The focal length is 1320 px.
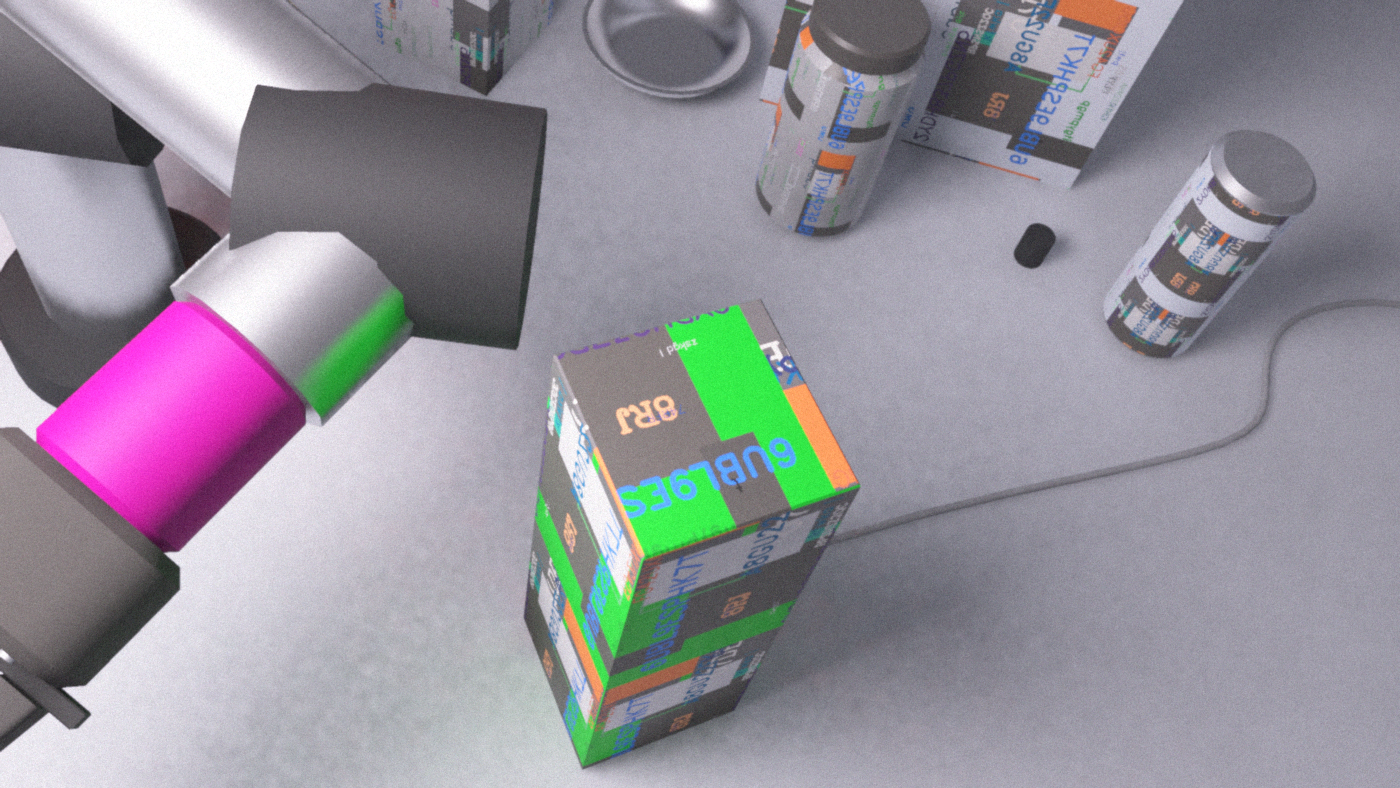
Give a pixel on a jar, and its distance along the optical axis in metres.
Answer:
[840,111], 0.648 metres

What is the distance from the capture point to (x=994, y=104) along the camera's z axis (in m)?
0.75

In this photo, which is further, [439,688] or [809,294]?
[809,294]

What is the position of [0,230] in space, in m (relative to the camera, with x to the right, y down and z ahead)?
(-0.350, -0.082, 0.657)

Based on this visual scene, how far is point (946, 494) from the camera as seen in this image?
663mm

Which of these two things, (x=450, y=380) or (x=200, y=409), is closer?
(x=200, y=409)

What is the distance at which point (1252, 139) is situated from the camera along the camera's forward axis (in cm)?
63.7

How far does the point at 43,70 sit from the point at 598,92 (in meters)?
0.37

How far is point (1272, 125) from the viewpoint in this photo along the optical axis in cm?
84.5

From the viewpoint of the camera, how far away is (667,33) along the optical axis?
79.7 centimetres

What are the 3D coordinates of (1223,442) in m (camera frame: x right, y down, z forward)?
(0.280, 0.026, 0.702)

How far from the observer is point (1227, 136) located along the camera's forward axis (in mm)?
638

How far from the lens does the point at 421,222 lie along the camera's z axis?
404 millimetres

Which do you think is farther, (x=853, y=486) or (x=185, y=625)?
(x=185, y=625)

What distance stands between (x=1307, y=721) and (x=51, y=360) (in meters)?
0.61

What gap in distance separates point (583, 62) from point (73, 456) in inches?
18.55

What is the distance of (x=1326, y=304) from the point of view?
0.77 m

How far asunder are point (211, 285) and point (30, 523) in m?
0.08
